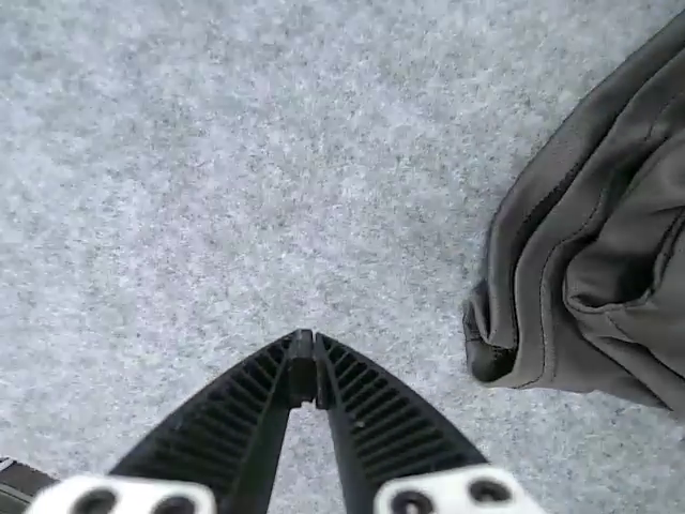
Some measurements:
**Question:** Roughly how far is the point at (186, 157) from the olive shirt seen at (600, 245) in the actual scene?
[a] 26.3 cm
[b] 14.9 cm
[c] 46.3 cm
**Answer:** [b] 14.9 cm

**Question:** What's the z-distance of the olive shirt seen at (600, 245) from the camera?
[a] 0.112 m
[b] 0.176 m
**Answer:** [b] 0.176 m

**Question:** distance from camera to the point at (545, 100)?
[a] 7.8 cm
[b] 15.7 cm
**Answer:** [b] 15.7 cm

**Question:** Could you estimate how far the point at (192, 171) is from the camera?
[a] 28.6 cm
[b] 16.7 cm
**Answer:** [b] 16.7 cm

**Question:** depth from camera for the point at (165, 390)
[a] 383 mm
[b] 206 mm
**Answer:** [b] 206 mm

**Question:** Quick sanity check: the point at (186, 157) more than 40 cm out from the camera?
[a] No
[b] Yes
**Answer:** [a] No

